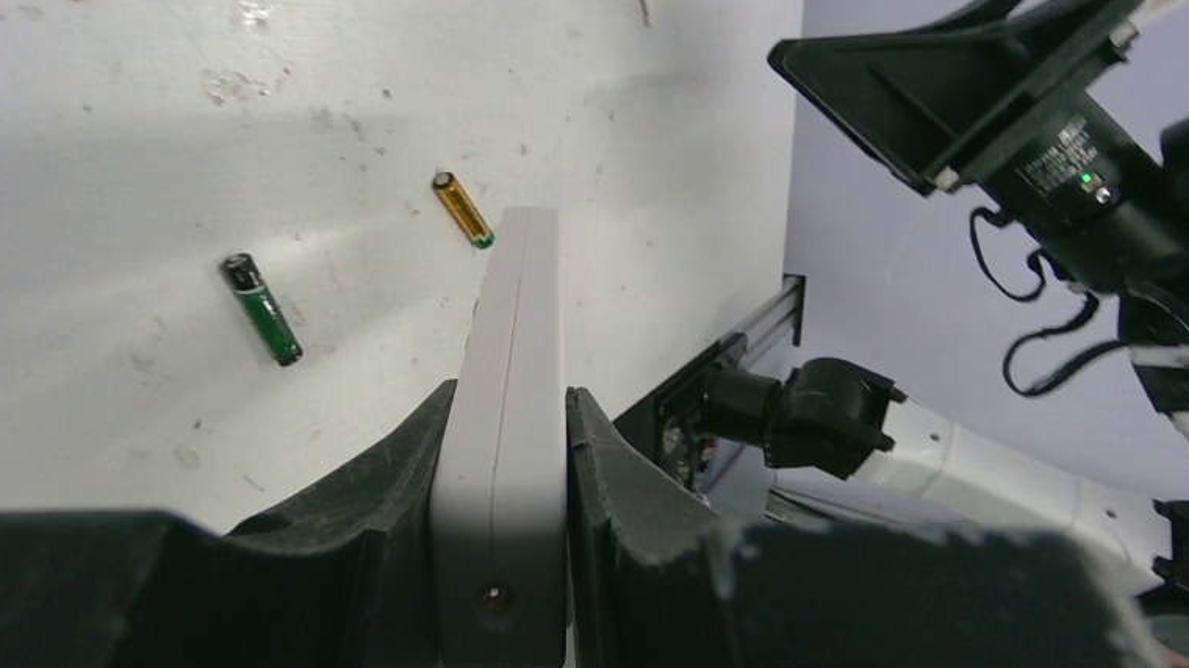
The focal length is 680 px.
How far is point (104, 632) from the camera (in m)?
0.03
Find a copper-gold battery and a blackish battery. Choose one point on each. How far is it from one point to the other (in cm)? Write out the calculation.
Copper-gold battery: pixel (451, 193), depth ~ 30.2 cm
Blackish battery: pixel (240, 269), depth ~ 22.4 cm
Gap in the image plane ~ 7.2 cm
Depth gap = 30.2 - 22.4 = 7.8 cm
Total distance = sqrt(gap in the image plane**2 + depth gap**2) = sqrt(7.2**2 + 7.8**2) = 10.6 cm
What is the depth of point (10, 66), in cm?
16.9
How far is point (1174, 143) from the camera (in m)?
0.29
